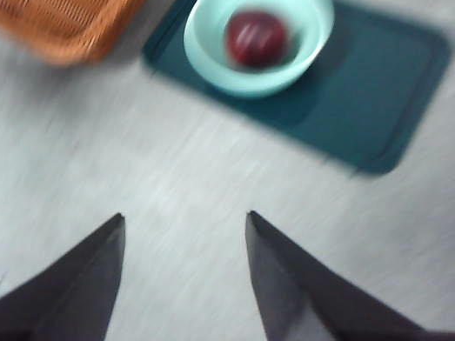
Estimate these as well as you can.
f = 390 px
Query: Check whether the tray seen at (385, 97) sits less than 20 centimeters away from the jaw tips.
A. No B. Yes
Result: A
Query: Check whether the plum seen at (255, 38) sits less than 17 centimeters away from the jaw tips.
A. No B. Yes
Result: A
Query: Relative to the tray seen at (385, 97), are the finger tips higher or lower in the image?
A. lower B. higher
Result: A
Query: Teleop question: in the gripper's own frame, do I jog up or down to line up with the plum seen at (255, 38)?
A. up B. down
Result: A
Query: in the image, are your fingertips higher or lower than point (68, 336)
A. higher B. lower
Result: A
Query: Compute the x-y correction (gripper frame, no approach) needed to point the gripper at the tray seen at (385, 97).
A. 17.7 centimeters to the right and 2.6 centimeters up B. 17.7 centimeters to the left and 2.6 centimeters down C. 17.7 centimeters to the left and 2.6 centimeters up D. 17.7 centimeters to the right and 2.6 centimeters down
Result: D
